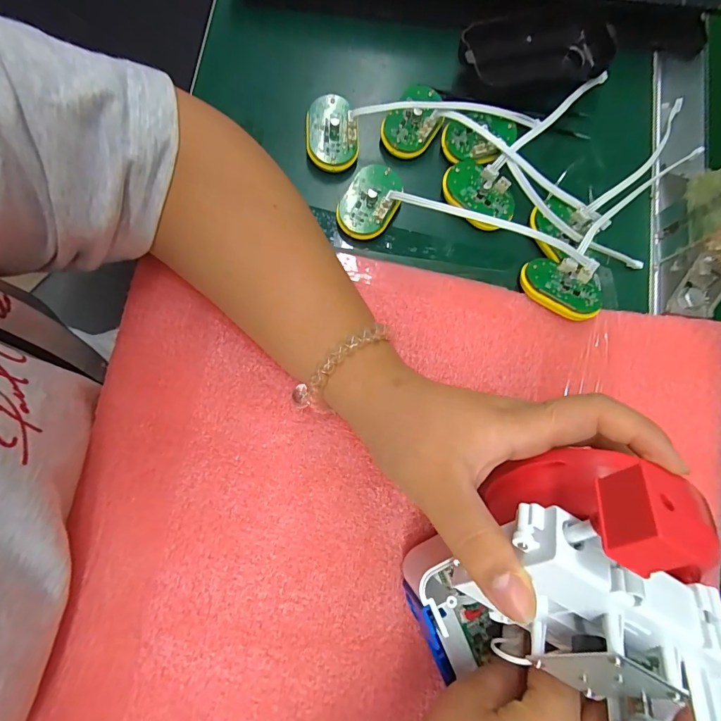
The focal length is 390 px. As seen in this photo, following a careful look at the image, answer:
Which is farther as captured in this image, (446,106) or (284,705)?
(446,106)

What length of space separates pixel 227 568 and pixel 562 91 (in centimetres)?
37.9

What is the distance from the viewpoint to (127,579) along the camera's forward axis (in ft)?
0.730

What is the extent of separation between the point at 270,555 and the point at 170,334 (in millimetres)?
146

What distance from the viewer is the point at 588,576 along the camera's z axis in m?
0.128

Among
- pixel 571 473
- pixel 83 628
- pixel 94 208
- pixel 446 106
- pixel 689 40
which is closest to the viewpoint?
pixel 571 473

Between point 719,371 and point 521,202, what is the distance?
170 mm

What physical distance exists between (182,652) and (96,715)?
0.051m

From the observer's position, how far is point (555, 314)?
0.260 meters

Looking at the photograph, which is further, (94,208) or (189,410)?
(189,410)

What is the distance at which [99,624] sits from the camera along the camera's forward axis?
0.714 ft

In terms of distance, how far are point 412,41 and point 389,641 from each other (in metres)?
0.418

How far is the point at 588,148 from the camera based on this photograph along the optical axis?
0.960 ft

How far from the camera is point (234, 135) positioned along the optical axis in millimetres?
216

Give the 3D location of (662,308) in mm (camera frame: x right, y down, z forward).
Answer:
(211, -37, 275)

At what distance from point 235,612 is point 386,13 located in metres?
0.422

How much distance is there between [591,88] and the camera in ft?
0.972

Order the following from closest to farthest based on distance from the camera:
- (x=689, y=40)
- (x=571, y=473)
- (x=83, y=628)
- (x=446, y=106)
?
(x=571, y=473), (x=83, y=628), (x=446, y=106), (x=689, y=40)

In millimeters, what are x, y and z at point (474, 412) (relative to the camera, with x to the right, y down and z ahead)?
(51, 23, 176)

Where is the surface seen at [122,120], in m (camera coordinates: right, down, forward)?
(-0.110, -0.111, 0.182)

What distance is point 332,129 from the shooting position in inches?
10.64

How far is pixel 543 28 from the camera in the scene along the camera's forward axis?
0.945ft
